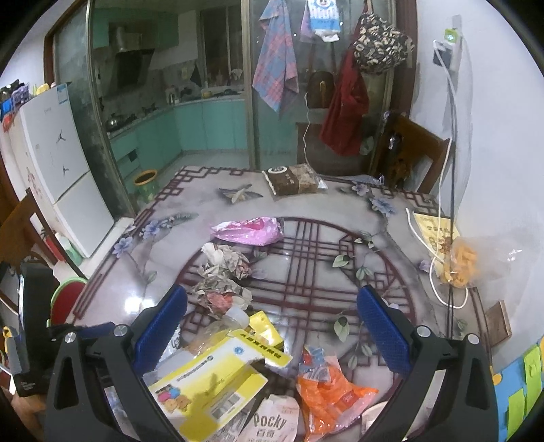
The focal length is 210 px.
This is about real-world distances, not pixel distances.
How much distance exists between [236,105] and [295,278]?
2.403 meters

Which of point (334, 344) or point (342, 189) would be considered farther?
point (342, 189)

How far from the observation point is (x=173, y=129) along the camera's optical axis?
2326 millimetres

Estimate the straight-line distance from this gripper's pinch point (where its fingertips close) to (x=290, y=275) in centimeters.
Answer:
24.2

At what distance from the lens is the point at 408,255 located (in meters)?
0.384

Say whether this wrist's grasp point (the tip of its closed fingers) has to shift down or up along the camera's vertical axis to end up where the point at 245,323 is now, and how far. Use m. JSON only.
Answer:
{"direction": "down", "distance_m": 0.079}

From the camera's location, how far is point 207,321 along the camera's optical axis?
0.980ft

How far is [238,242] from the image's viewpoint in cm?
41.1

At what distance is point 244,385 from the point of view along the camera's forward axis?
0.576ft

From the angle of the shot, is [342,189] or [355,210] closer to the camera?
[355,210]

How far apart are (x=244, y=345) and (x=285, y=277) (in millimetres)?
178

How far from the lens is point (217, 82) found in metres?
2.417

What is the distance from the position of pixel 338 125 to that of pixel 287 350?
2.972 feet

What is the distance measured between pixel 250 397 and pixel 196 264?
273 mm

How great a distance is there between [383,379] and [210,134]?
2.843 meters

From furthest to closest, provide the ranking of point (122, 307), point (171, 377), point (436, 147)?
point (436, 147) → point (122, 307) → point (171, 377)

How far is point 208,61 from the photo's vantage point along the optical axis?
2.203 m

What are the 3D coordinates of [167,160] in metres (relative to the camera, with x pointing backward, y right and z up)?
(-2.361, -1.368, 0.886)

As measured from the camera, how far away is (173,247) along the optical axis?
413 millimetres

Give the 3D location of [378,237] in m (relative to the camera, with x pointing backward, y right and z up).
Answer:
(-0.427, 0.237, -0.020)

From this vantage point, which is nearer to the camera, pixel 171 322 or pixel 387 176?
pixel 171 322

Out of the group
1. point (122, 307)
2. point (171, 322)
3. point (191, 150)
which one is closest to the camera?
point (171, 322)

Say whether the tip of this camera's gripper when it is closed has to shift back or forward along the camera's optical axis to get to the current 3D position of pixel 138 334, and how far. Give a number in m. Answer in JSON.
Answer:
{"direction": "back", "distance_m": 0.065}

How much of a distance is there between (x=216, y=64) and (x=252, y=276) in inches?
125.73

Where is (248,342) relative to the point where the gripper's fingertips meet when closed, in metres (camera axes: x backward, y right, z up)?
(-0.072, -0.027, -0.086)

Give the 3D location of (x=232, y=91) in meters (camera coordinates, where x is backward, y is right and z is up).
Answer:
(-2.386, -0.559, 1.894)

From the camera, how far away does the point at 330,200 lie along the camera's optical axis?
0.529m
